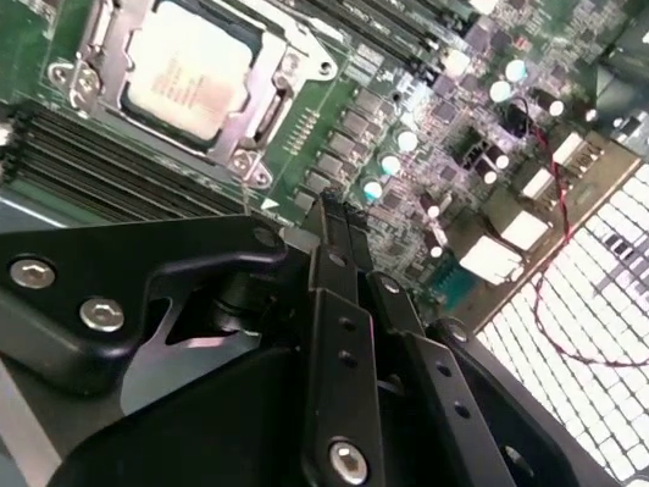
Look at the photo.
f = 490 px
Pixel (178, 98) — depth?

approx. 194 millimetres

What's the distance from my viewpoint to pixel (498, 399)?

approx. 103 millimetres

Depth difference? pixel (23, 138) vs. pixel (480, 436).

approx. 119 millimetres

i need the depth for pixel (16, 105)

approx. 192 millimetres

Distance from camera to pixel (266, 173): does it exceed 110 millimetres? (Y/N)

Y

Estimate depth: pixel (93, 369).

approx. 65 millimetres

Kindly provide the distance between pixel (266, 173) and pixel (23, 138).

approx. 104 millimetres

